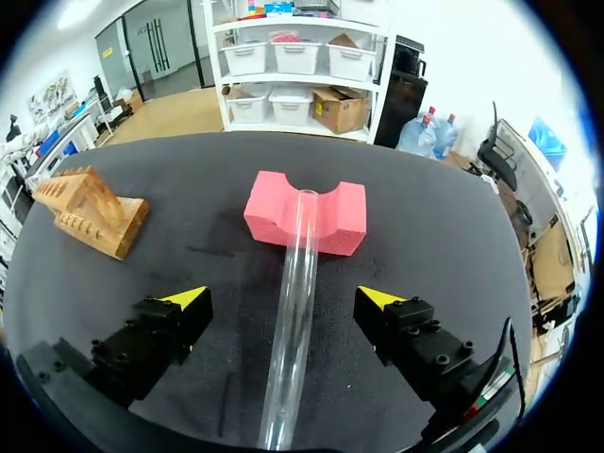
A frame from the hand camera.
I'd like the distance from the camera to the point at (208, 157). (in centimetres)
22.8 centimetres, roughly.
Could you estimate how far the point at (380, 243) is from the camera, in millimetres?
Roughly 161 millimetres from the viewpoint.
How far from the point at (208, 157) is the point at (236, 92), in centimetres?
Just about 134.5 centimetres.
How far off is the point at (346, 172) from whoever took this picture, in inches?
8.3 inches from the camera.
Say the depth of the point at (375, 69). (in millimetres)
That's 1142 millimetres.
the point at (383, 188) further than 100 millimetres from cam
Yes
